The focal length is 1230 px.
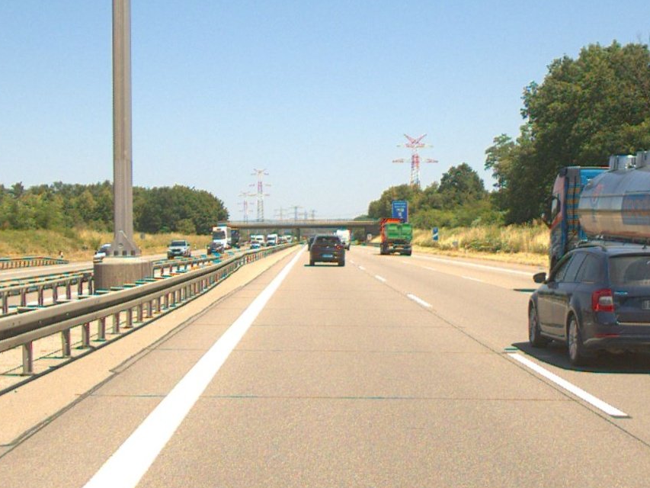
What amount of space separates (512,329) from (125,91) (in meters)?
10.4

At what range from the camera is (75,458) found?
8.55m

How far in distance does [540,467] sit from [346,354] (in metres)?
7.89

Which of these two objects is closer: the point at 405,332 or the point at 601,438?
the point at 601,438

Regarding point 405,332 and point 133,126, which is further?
point 133,126

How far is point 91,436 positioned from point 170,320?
44.2 ft

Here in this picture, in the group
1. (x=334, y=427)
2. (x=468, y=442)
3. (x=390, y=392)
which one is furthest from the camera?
(x=390, y=392)

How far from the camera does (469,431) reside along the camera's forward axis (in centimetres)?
988

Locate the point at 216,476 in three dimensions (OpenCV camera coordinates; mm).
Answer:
(-696, 1426, 7923)

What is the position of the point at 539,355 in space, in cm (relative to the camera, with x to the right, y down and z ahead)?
(288, 143, 1645)

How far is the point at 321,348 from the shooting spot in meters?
17.1

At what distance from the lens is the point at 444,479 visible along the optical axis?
25.7ft

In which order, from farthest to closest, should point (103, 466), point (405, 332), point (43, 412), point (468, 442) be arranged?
1. point (405, 332)
2. point (43, 412)
3. point (468, 442)
4. point (103, 466)

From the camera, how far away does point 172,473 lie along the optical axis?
8.07m

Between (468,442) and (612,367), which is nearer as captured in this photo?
(468,442)

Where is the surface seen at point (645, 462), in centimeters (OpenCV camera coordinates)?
(223, 145, 853)

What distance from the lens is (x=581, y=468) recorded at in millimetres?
8299

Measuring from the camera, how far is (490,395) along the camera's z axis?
40.1ft

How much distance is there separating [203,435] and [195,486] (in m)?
2.09

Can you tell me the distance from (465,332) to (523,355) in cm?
397

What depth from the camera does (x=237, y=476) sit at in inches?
314

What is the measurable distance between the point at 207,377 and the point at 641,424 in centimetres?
514

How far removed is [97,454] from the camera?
8.65 m
